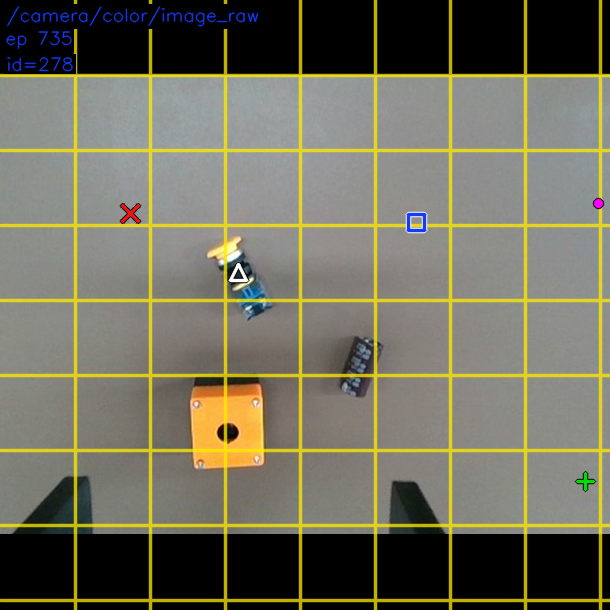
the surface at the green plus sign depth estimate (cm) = 65.8
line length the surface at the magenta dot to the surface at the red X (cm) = 50.5
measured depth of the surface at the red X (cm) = 51.0
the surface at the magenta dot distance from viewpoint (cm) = 57.5
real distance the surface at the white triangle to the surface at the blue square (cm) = 19.8
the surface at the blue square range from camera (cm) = 55.2
